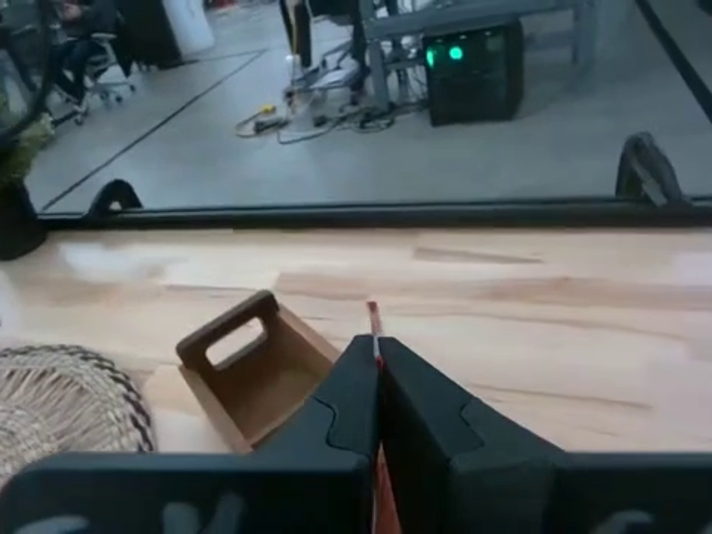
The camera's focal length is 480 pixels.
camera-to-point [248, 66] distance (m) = 4.69
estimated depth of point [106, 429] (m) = 0.32
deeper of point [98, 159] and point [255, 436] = point [98, 159]
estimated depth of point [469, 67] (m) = 2.62
